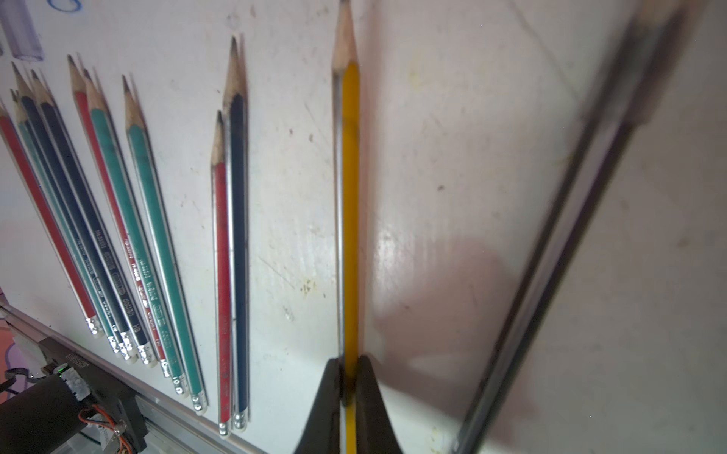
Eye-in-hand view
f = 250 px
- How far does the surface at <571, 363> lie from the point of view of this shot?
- The surface at <571, 363> is at a depth of 68 millimeters.
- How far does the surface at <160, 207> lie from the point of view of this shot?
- The surface at <160, 207> is at a depth of 130 millimeters.
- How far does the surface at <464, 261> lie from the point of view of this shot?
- The surface at <464, 261> is at a depth of 73 millimeters.
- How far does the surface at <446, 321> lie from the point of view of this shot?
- The surface at <446, 321> is at a depth of 80 millimeters.
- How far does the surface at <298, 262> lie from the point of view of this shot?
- The surface at <298, 262> is at a depth of 100 millimeters.
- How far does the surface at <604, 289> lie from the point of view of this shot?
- The surface at <604, 289> is at a depth of 61 millimeters.
